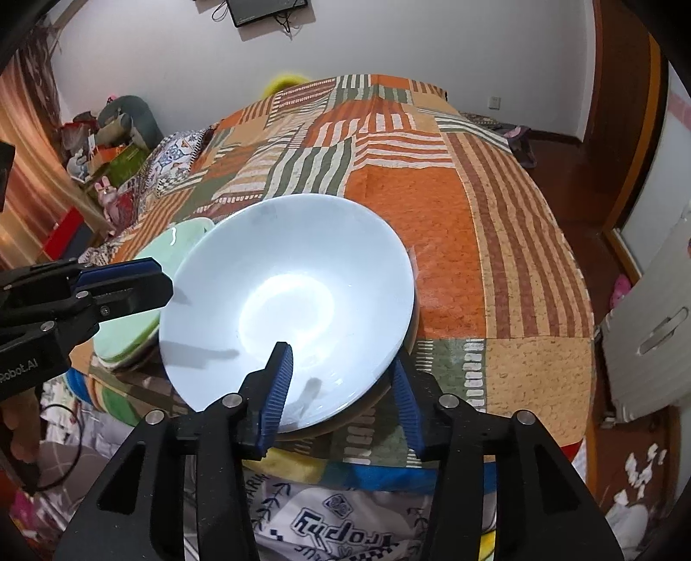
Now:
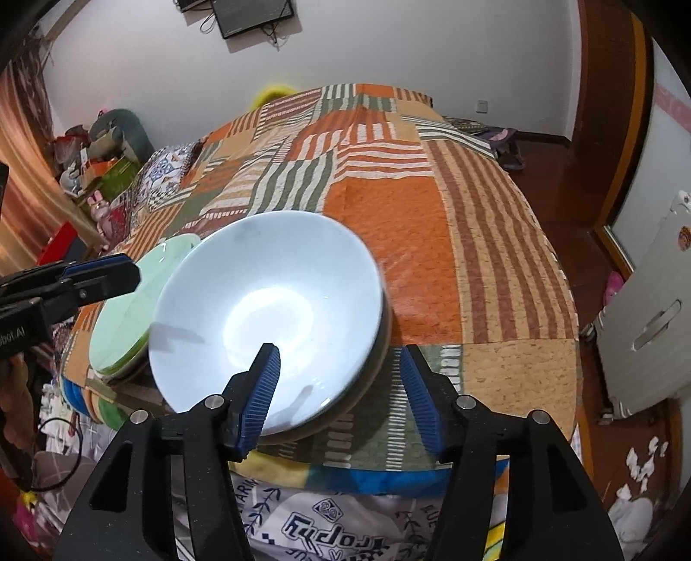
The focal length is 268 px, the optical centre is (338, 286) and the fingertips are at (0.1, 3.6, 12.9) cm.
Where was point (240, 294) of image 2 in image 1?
[255, 282]
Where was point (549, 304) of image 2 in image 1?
[568, 302]
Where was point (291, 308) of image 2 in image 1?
[309, 297]
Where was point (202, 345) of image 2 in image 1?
[215, 336]
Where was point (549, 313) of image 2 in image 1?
[567, 310]
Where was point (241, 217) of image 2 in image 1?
[257, 201]
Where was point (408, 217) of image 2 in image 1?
[431, 207]
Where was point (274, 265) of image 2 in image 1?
[291, 251]
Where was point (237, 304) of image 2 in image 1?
[252, 293]
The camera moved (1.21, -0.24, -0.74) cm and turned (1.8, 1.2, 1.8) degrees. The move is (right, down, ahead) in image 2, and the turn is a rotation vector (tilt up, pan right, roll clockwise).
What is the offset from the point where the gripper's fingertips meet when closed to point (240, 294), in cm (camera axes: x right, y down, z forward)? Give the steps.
Match in image 1: (255, 282)
Lens distortion: too large to triangulate
Depth ≈ 19.0 cm
Right of the camera ≈ -7.3 cm
Down from the camera ≈ 0.6 cm
From the fingertips = (right, down, depth) - fingertips = (-7.3, 0.6, 19.0) - (0.1, 3.6, 12.9) = (-7.4, -3.0, 6.1) cm
Would closing now pinch that exact spot? no
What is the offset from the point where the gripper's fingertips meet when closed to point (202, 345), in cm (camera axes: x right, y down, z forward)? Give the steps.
Match in image 1: (215, 336)
Lens distortion: too large to triangulate
Depth ≈ 16.2 cm
Right of the camera ≈ -9.3 cm
Down from the camera ≈ 4.0 cm
From the fingertips = (right, down, depth) - fingertips = (-9.3, 4.0, 16.2) - (0.1, 3.6, 12.9) = (-9.4, 0.4, 3.3) cm
Would closing now pinch that exact spot? no
